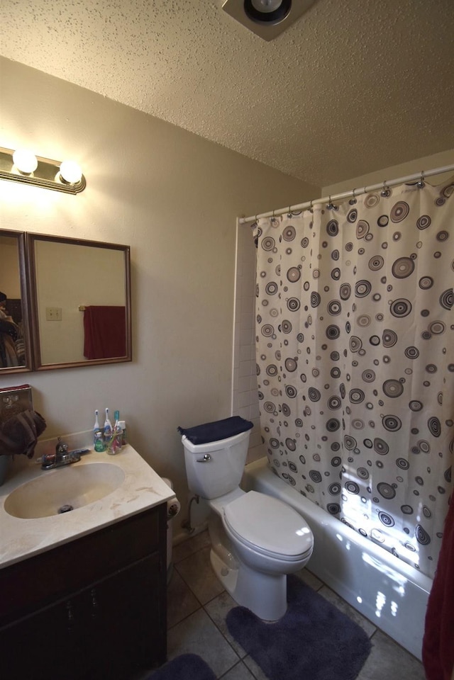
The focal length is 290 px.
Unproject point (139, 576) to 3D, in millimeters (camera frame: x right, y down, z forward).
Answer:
(-325, 880, 1092)

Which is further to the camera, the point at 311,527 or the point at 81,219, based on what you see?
the point at 311,527

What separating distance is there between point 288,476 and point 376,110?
206cm

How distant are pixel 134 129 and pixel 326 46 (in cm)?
91

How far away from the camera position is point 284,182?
2111 millimetres

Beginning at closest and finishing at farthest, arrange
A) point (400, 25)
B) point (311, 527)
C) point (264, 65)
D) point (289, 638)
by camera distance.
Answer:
point (400, 25) < point (264, 65) < point (289, 638) < point (311, 527)

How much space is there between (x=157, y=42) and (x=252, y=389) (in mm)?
1812

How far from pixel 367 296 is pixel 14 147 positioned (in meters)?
1.63

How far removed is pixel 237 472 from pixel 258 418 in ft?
1.67

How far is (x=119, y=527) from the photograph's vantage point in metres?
1.02

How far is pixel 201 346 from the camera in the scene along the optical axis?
1.81m

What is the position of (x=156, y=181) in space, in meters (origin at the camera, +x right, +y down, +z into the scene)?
(-0.37, -0.83, 1.54)

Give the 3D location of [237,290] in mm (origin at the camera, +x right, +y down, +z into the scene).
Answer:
(73, -331, 1946)

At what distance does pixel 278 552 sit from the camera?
1.29 metres

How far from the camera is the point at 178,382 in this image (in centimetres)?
174

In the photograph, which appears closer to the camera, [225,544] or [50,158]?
[50,158]

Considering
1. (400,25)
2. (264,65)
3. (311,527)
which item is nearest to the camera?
(400,25)

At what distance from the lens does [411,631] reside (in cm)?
129

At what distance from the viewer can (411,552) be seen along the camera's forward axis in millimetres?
1381

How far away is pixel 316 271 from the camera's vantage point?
5.09 feet

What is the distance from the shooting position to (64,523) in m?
0.95

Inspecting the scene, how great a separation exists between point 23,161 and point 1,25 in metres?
0.40
